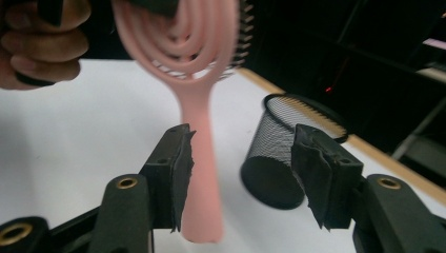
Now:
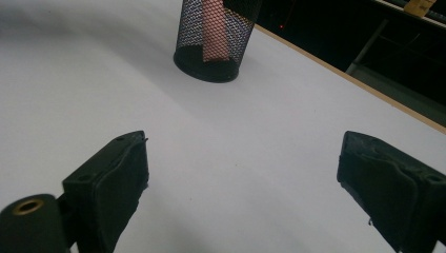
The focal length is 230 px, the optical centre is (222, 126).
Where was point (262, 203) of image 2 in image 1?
out of view
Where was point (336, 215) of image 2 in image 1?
out of view
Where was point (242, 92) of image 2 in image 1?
[311, 219]
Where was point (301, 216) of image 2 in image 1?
out of view
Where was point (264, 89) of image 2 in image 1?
hidden
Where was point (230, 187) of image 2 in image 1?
out of view
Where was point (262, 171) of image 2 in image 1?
out of view
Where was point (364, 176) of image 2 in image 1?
on the gripper
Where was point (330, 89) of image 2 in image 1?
hidden
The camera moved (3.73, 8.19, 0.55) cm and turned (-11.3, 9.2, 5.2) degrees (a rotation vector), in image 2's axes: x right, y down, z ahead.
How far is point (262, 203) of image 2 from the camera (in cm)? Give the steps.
Same point in image 1: out of view, so can't triangulate
Estimated depth ≈ 16.0 cm
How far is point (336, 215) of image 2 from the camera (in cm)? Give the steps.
Same point in image 1: out of view, so can't triangulate
Estimated depth ≈ 17.1 cm
